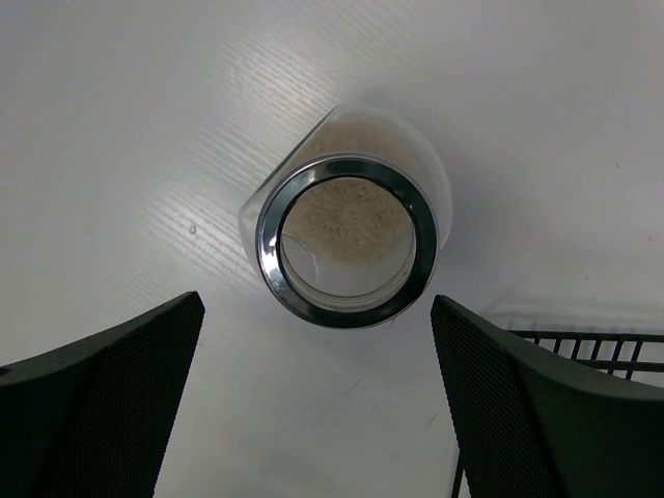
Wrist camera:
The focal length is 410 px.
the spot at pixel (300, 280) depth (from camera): 160 mm
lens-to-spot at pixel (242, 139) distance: 235 mm
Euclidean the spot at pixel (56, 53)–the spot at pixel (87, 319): 165 mm
